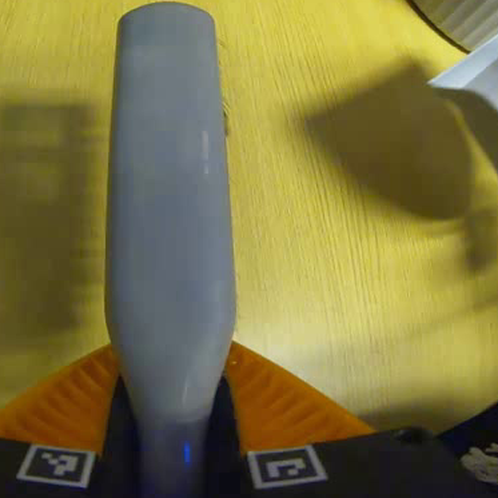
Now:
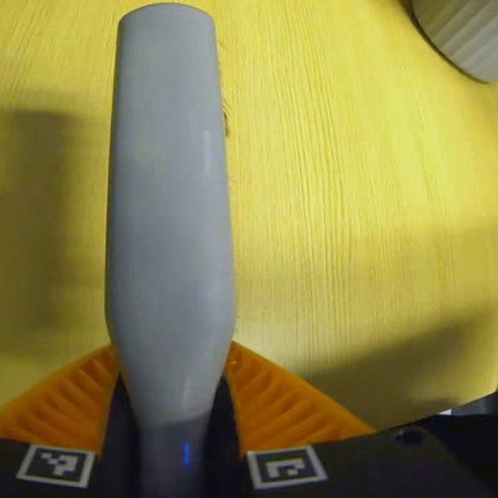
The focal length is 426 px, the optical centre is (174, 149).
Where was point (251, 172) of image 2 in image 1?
[253, 179]
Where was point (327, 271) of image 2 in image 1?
[347, 282]
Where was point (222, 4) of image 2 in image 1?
out of view
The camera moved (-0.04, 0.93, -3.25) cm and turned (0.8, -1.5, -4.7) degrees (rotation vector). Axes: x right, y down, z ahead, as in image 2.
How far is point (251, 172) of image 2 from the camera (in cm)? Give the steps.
Same point in image 1: (253, 179)
Lens distortion: small
Without the rotation = (253, 179) rotated by (-0.8, 1.5, 4.7) degrees = (262, 192)
Parallax in y = 192 - 172 = 20 px
Pixels from centre = 192 - 149 = 43 px
Depth = (focal length · move down - pixels from centre · move ahead) / parallax = (426 · 0.93 - 43 · (-3.25)) / 20 = (396.18 - (-139.75)) / 20 = 535.93 / 20 = 26.8 cm
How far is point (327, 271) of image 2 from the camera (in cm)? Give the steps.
Same point in image 1: (347, 282)
Lens distortion: too large to triangulate
Estimated depth ≈ 24.5 cm
